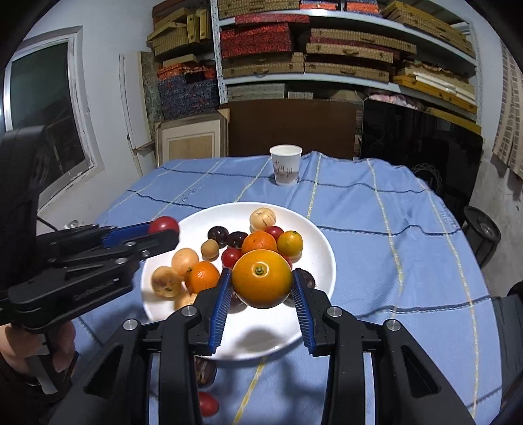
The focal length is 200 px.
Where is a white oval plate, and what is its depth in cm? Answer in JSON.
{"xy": [253, 332], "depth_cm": 19.8}
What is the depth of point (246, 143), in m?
1.27
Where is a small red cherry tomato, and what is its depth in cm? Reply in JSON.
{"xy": [162, 223], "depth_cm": 15.8}
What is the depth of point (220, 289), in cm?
9.7
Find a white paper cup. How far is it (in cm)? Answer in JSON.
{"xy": [286, 157], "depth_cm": 41.2}
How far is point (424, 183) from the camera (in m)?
0.42
